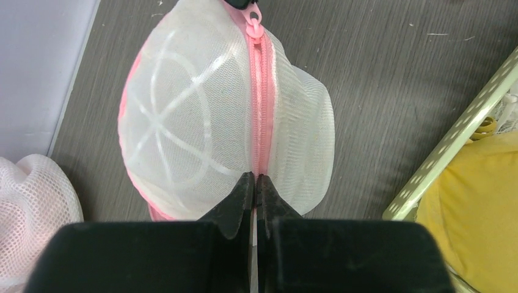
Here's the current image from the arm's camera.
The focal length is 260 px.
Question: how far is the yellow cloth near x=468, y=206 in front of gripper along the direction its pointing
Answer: Approximately 1.2 centimeters.

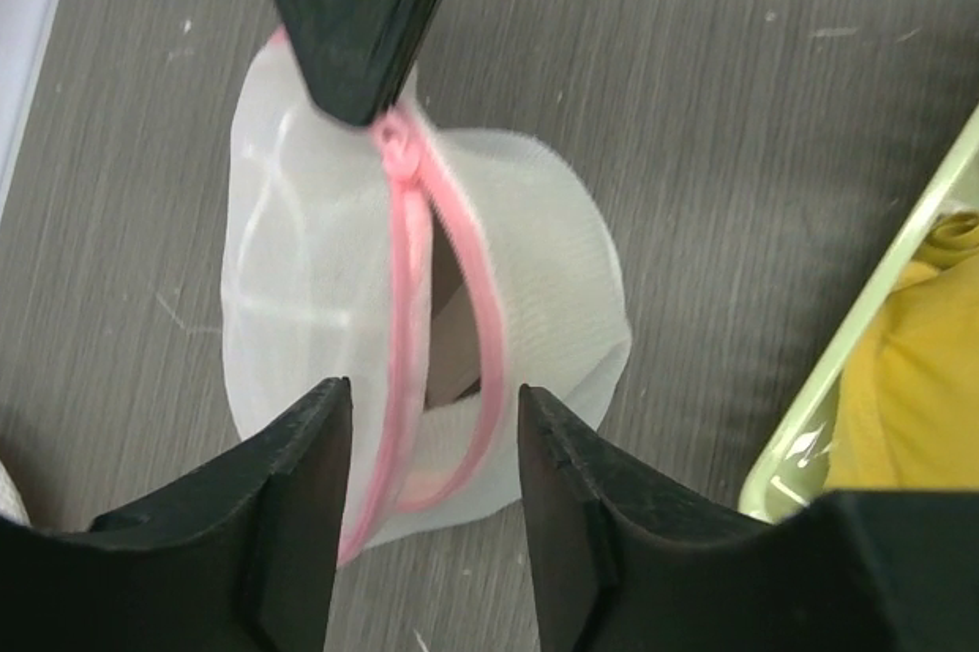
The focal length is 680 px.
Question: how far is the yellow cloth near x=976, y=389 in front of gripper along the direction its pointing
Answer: Approximately 3.5 centimeters.

